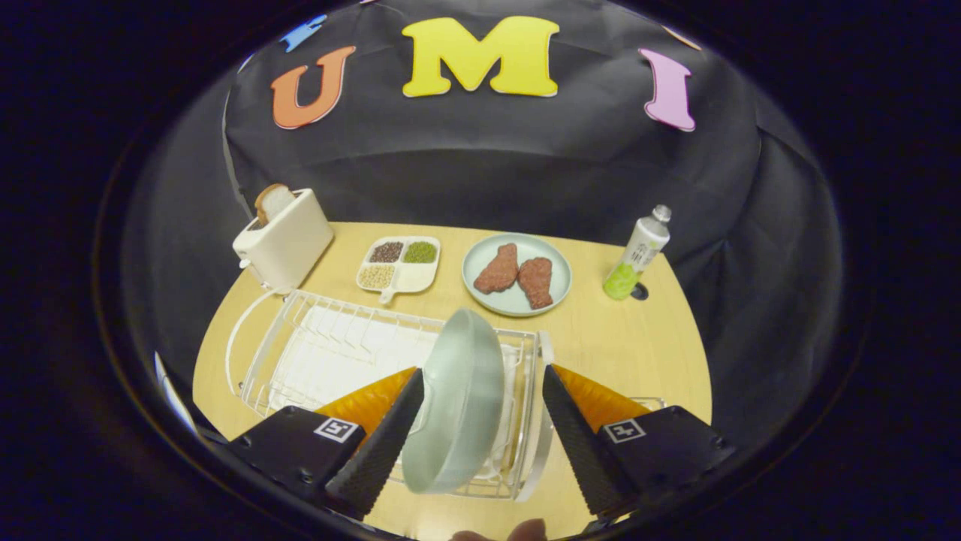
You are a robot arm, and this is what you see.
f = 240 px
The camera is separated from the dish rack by 33 centimetres.
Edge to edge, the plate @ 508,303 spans 21 centimetres.
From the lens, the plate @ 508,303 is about 42 centimetres away.
